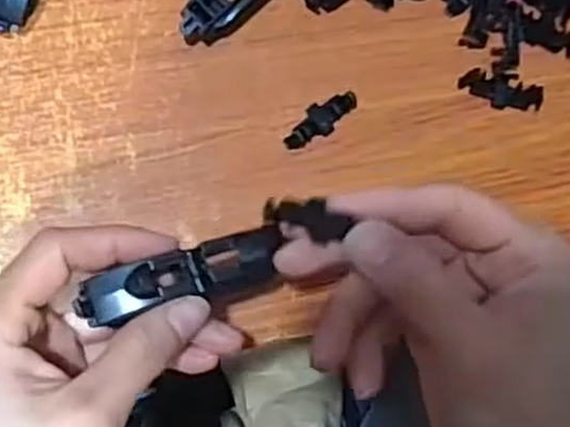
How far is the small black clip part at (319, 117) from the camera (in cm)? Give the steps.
Endpoints: (282, 141), (357, 104)
Real size ≈ 3.5 cm
Apparent size = √((357 − 282)² + (141 − 104)²) = 84 px
Focal length ≈ 820 px
Distance from the camera = focal length × real size ÷ apparent size = 820 × 3.5 ÷ 84 = 34.2 cm
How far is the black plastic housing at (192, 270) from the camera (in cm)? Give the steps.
Endpoints: (74, 301), (286, 241)
Real size ≈ 7.3 cm
Apparent size = √((286 − 74)² + (301 − 241)²) = 220 px
Distance from the camera = focal length × real size ÷ apparent size = 820 × 7.3 ÷ 220 = 27.2 cm
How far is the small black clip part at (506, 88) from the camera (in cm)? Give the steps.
Endpoints: (458, 82), (543, 100)
Real size ≈ 3.8 cm
Apparent size = √((543 − 458)² + (100 − 82)²) = 87 px
Distance from the camera = focal length × real size ÷ apparent size = 820 × 3.8 ÷ 87 = 35.8 cm
